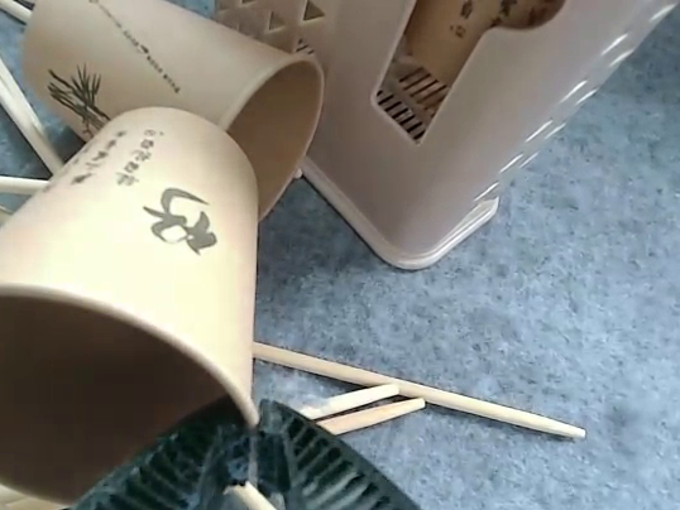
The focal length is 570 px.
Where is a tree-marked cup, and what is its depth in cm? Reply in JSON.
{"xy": [187, 76], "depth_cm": 16.7}
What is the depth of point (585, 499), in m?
0.209
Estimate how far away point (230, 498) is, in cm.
18.5
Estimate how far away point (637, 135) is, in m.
0.302
